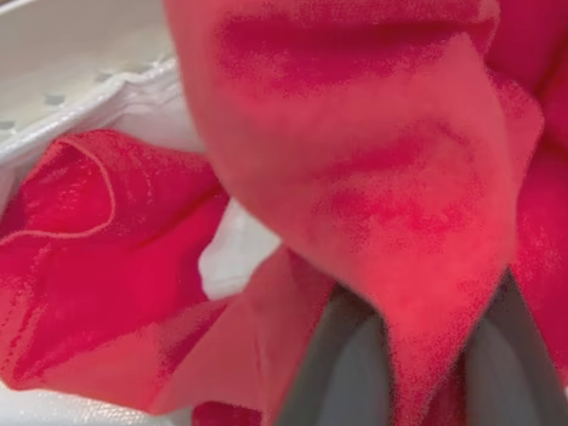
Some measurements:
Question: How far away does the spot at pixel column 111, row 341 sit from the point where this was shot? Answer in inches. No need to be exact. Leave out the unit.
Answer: 7

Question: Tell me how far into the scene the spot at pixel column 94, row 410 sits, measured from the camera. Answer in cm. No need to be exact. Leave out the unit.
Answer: 20

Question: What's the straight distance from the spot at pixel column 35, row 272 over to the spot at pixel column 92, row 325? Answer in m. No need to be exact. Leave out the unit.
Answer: 0.02

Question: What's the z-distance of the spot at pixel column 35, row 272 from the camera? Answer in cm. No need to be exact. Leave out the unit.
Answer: 17

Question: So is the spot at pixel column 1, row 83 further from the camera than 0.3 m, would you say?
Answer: Nope

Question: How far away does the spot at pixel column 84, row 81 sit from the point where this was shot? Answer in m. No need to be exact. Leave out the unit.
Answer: 0.15

